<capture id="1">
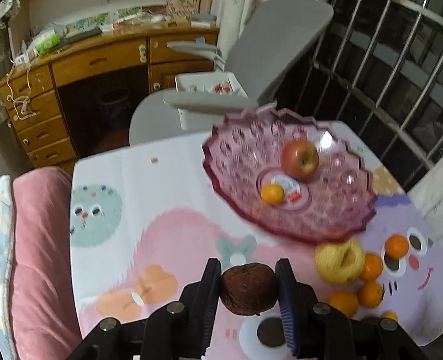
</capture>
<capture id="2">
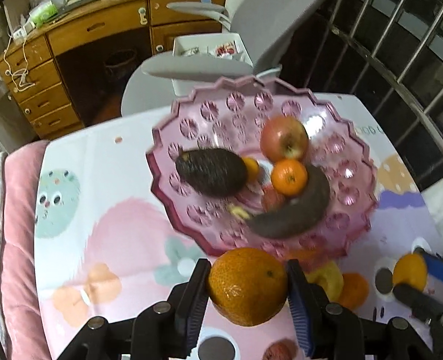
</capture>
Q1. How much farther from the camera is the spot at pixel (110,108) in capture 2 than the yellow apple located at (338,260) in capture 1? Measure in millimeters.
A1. 1071 millimetres

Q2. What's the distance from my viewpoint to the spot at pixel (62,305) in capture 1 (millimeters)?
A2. 355 millimetres

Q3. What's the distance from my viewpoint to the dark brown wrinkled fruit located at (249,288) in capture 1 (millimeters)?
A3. 99 millimetres

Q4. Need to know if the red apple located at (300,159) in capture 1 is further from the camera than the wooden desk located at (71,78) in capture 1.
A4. no

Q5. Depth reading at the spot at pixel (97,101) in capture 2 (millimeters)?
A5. 1313 millimetres

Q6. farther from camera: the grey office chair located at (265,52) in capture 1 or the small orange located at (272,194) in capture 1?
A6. the grey office chair

